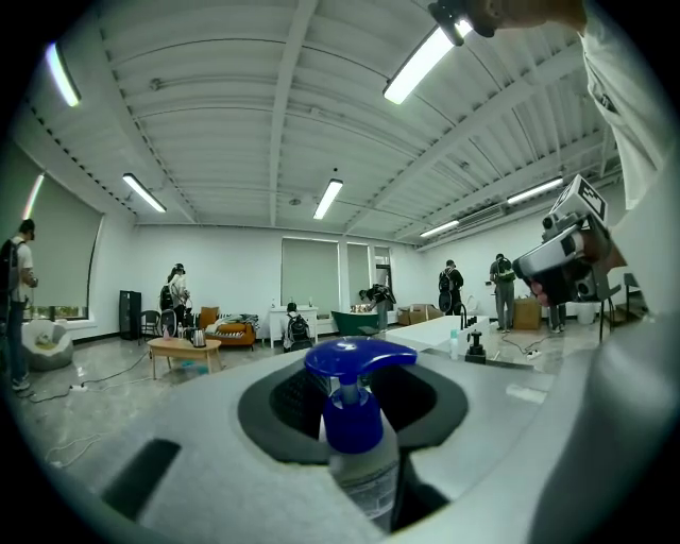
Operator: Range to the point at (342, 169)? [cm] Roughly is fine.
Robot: 225 centimetres
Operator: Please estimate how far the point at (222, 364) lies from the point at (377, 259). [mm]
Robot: 4692 millimetres
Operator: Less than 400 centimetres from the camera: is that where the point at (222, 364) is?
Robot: yes
